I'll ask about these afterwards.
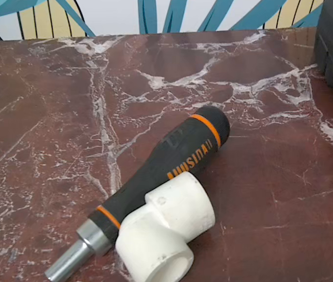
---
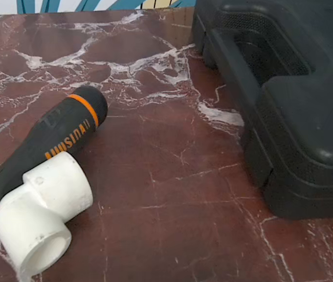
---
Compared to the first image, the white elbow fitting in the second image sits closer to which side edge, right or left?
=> left
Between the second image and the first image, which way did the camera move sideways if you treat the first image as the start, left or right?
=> right
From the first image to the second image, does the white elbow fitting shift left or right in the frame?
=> left
